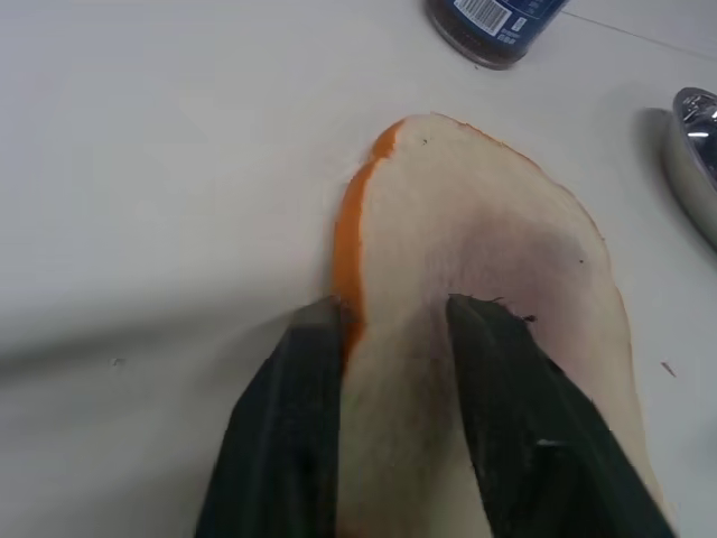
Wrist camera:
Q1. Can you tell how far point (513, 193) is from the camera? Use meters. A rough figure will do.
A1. 0.14

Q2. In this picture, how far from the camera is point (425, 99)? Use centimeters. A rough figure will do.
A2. 17

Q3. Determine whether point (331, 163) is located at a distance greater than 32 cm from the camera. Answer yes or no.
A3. No

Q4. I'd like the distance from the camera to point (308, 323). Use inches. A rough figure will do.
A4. 3

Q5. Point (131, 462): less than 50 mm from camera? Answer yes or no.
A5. No

